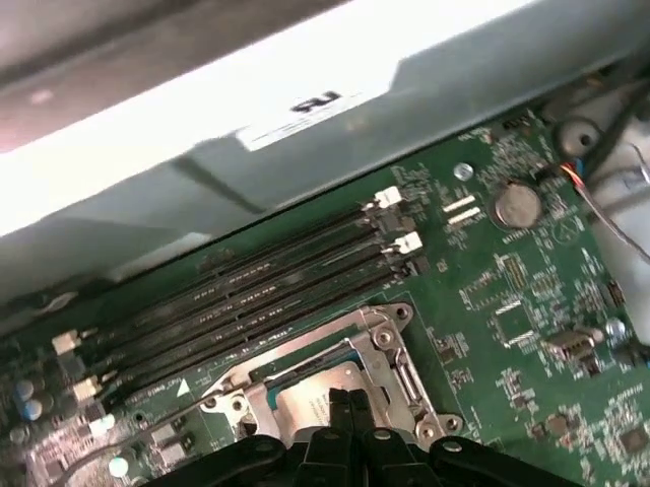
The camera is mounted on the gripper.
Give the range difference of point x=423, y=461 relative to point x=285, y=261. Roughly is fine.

-8 centimeters

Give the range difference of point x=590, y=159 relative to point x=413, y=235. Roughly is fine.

3 centimeters

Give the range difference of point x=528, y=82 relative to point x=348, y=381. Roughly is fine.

-3 centimeters

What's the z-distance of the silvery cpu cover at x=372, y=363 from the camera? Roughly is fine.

17 centimeters

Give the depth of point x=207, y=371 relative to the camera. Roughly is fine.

18 centimeters

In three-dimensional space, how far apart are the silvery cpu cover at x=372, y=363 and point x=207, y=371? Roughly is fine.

7 centimeters

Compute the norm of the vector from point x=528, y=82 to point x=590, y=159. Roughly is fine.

8 centimeters

